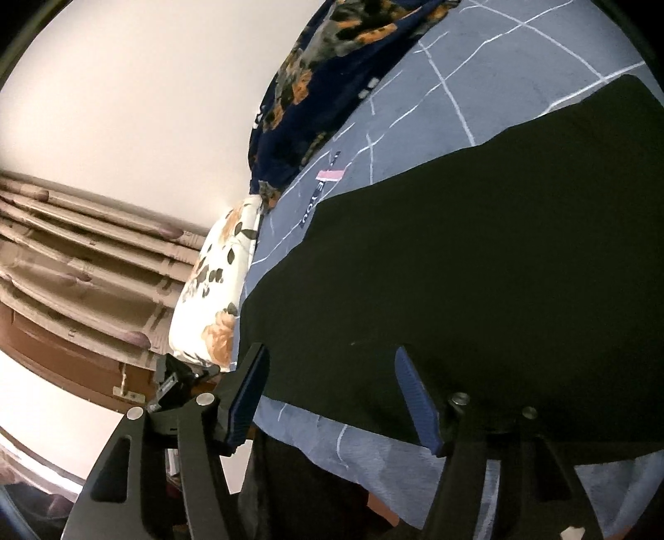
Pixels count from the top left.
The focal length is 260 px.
Along the viewing direction, how far away is the spot at pixel x=422, y=264 (metres)?
0.147
Compute the depth of the spot at pixel x=149, y=357 in camera coordinates. Report lengths in metres.
0.875
Does the spot at pixel x=485, y=401 or the spot at pixel x=474, y=237 sit farther from the camera?
spot at pixel x=474, y=237
What's the z-distance of the spot at pixel x=275, y=159 from the camera (metres)?
0.508
Any idea how far the spot at pixel x=474, y=237 is from the spot at pixel x=149, y=357 (metres)?
1.199
Estimate how far from the lens the spot at pixel x=502, y=200 is. Report lengths in metres.
0.105
